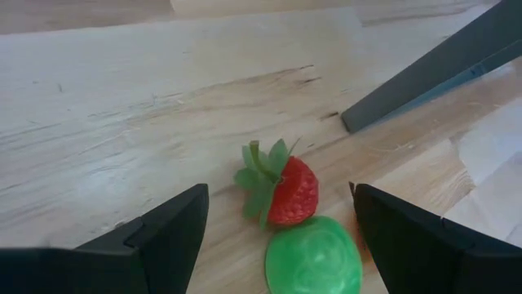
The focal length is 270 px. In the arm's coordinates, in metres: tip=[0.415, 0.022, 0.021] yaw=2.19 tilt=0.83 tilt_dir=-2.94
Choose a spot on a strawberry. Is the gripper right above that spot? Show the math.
Strawberry: at (290, 189)
Going straight down, the gripper lands at: (283, 197)
Offset right in the image ≈ 0.003 m
Offset up in the image ≈ 0.004 m
Image right, in the arm's axes = (cos(yaw), sin(yaw)) = (cos(2.19), sin(2.19)) = (-0.580, 0.814)
Image up, in the arm's axes = (-sin(yaw), cos(yaw)) = (-0.814, -0.580)
Move = offset right × image right + offset up × image up = 0.003 × (-0.580, 0.814) + 0.004 × (-0.814, -0.580) = (-0.005, 0.000) m
New position = tip + move = (0.415, 0.022) + (-0.005, 0.000) = (0.410, 0.022) m
Length of the move = √((-0.005)² + 0.000²) = 0.005 m
Lined up (within 0.02 m)? 0.005 < 0.02, so yes
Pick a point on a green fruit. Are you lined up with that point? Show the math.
Green fruit: at (314, 260)
Going straight down, the gripper lands at: (283, 197)
Offset right in the image ≈ 0.016 m
Offset up in the image ≈ -0.025 m
Image right, in the arm's axes = (cos(yaw), sin(yaw)) = (cos(2.19), sin(2.19)) = (-0.580, 0.814)
Image up, in the arm's axes = (-sin(yaw), cos(yaw)) = (-0.814, -0.580)
Move = offset right × image right + offset up × image up = 0.016 × (-0.580, 0.814) + (-0.025) × (-0.814, -0.580) = (0.011, 0.028) m
New position = tip + move = (0.415, 0.022) + (0.011, 0.028) = (0.426, 0.050) m
Length of the move = √(0.011² + 0.028²) = 0.030 m
Lined up (within 0.02 m)? 0.030 ≥ 0.02, so no
